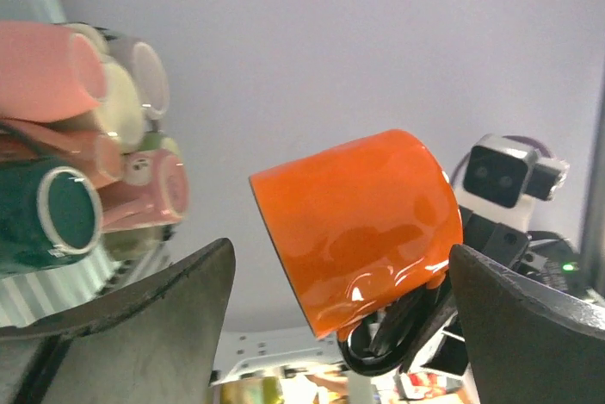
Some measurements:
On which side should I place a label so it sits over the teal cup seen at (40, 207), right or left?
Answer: Left.
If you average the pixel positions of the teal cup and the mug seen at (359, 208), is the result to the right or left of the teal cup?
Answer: Right.
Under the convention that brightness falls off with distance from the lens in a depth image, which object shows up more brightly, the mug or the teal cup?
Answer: The mug.
